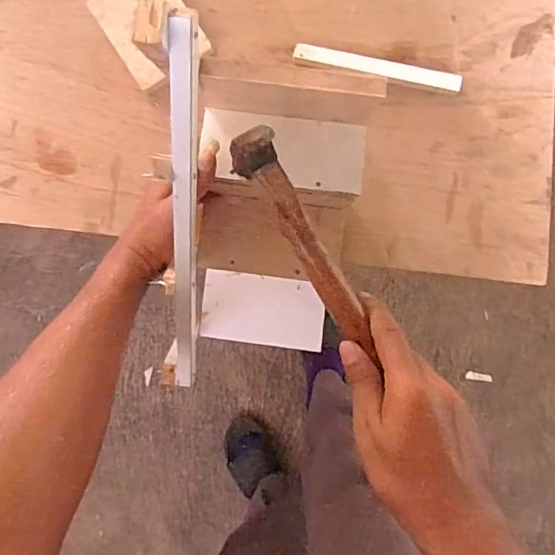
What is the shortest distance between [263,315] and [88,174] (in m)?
0.27

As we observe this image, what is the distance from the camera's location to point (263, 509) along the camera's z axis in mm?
1261

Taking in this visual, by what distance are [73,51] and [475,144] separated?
0.45 m

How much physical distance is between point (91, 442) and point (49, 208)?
0.27 m

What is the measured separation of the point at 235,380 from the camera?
1287 mm

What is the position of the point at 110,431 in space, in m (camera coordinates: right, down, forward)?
(-0.383, 0.340, 1.249)

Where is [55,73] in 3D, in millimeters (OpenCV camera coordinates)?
(-248, -227, 545)

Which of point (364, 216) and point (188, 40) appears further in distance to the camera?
point (364, 216)

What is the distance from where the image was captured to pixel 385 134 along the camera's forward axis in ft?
1.85

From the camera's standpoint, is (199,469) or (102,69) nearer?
(102,69)

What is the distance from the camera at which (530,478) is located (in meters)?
1.30

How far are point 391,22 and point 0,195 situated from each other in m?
0.47

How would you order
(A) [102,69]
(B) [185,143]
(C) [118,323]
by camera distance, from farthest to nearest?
1. (A) [102,69]
2. (C) [118,323]
3. (B) [185,143]

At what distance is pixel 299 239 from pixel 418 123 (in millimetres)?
245

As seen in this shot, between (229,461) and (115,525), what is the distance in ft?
0.94

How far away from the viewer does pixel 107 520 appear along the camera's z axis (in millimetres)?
1263

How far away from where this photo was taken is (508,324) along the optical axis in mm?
1293

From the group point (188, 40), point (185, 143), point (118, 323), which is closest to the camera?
point (188, 40)

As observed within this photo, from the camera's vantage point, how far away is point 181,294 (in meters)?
0.45

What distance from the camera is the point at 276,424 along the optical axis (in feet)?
4.24

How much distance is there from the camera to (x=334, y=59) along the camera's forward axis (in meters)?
0.55

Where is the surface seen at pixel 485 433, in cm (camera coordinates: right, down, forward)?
(45.9, 33.4, 131.0)

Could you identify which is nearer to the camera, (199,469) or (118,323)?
(118,323)
